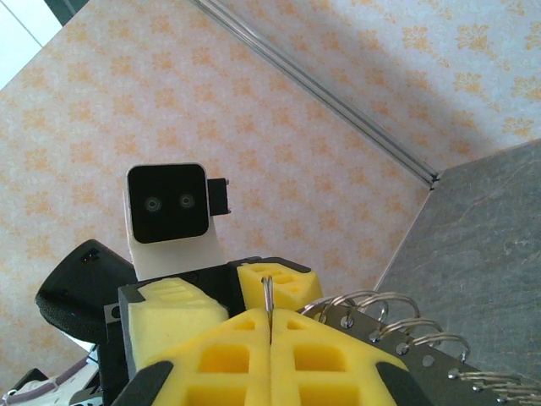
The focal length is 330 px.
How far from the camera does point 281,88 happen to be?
842mm

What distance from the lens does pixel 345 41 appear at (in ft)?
2.218

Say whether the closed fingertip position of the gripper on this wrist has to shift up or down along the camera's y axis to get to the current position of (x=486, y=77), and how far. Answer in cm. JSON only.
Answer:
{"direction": "up", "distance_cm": 24.3}

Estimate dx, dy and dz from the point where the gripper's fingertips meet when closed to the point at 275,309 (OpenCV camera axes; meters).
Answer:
(0.000, -0.006, -0.006)

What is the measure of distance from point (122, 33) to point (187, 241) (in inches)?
31.32

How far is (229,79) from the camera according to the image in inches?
32.23

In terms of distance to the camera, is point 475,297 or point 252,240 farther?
point 252,240

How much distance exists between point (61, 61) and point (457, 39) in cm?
81.6

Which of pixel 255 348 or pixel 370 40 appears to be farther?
pixel 370 40

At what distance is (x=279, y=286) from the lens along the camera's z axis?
0.127m

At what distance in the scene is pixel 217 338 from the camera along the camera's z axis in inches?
2.86

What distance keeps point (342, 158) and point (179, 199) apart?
720mm

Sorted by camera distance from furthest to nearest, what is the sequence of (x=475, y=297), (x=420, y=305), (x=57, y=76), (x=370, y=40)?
(x=57, y=76), (x=370, y=40), (x=420, y=305), (x=475, y=297)

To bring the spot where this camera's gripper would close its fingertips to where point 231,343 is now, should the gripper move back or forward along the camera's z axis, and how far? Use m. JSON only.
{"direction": "back", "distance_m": 0.023}

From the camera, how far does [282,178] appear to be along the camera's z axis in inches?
32.20

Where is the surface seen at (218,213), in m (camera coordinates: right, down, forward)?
(-0.034, 0.008, 0.201)

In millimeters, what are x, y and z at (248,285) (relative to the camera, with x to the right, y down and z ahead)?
(-12, 40, 154)

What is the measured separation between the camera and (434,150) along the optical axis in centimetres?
79.9

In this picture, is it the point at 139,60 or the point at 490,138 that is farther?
the point at 139,60

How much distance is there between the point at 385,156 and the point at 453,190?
0.210 metres

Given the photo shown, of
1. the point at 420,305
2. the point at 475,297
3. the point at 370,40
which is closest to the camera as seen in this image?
the point at 475,297

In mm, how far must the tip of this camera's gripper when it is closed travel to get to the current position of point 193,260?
104

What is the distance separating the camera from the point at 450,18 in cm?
50.6

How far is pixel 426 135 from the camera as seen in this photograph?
0.773m

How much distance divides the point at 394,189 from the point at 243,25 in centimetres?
56.9

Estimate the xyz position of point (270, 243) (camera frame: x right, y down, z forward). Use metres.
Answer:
(-0.007, 0.103, 0.794)

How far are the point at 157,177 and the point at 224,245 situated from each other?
2.016 ft
